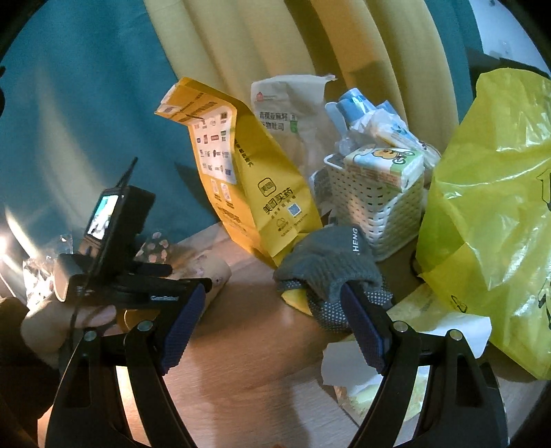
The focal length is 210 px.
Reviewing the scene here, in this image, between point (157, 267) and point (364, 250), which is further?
point (157, 267)

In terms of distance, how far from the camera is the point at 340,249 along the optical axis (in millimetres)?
196

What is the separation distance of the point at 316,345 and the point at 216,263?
16.6cm

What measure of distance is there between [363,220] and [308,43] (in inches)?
14.87

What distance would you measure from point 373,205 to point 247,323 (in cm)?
19.7

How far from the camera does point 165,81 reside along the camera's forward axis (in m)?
0.298

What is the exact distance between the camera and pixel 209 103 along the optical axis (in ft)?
0.573

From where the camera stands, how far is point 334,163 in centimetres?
24.0

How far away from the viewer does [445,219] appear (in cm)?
11.4

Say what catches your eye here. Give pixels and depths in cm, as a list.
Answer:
- cup (214, 276): 26.8 cm
- grey glove (331, 269): 17.2 cm

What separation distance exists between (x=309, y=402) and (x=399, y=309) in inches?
4.66

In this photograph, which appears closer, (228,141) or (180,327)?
(180,327)

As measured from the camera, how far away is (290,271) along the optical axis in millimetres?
215

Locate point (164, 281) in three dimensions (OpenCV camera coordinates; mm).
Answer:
(-98, 50, 168)

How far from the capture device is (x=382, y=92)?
0.296m

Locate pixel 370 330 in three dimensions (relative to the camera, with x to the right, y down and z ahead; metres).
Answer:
(0.040, 0.044, 0.074)

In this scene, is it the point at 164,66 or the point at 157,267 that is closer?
the point at 157,267

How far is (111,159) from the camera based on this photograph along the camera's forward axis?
31.6cm
